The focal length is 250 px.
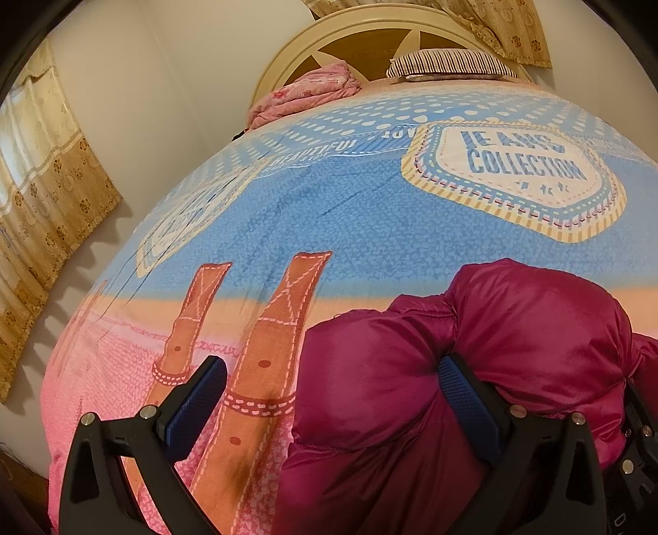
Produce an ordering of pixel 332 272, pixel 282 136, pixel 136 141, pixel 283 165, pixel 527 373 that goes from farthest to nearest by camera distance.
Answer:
1. pixel 136 141
2. pixel 282 136
3. pixel 283 165
4. pixel 332 272
5. pixel 527 373

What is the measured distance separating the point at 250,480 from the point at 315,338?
0.096m

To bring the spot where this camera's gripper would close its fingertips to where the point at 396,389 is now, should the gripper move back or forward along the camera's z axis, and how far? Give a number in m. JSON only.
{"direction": "back", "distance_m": 0.042}

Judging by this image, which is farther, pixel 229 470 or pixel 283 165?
pixel 283 165

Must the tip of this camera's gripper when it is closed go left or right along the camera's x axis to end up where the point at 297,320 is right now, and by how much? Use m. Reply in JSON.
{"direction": "left", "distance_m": 0.022}

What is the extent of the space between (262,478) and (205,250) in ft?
0.875

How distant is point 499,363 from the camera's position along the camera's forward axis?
3.12 inches

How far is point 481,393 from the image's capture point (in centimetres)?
6.9

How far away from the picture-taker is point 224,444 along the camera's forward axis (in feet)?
0.399

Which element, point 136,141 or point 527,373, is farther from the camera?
point 136,141

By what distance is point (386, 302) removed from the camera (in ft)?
0.505

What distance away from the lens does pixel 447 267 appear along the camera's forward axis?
0.156m

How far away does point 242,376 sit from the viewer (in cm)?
15.2

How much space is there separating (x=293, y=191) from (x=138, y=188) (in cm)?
161.5

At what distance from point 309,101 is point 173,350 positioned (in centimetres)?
113.8

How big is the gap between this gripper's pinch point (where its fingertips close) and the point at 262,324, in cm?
6.8

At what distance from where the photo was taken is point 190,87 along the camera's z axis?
1.318m

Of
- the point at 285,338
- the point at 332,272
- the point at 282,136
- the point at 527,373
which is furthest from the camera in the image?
the point at 282,136

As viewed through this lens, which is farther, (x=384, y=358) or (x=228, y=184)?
(x=228, y=184)

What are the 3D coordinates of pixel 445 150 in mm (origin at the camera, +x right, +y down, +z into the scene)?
(148, -170, 269)

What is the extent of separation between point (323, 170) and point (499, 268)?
0.938ft

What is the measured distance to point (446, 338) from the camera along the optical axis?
0.100 metres

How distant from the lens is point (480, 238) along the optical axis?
0.532 feet

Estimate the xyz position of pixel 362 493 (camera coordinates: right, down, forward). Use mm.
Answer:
(12, 81, 72)

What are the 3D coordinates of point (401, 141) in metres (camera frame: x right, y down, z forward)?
(0.107, -0.210, 0.325)

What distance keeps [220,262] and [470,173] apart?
28.6cm

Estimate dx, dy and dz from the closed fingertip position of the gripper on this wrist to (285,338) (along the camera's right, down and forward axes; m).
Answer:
(-0.030, 0.002, 0.033)
